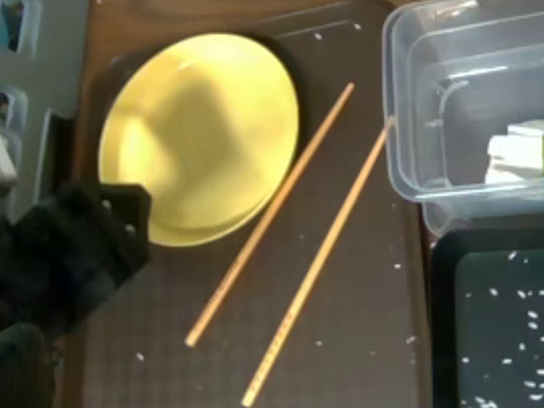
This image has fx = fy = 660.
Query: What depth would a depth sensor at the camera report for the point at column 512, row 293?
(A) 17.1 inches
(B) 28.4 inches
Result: A
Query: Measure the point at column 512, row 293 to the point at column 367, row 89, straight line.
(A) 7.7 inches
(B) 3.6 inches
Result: A
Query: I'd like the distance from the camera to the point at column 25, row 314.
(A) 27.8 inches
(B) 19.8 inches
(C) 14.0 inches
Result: C
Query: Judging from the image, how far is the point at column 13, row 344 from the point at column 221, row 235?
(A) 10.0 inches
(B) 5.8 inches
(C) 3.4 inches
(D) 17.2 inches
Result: D
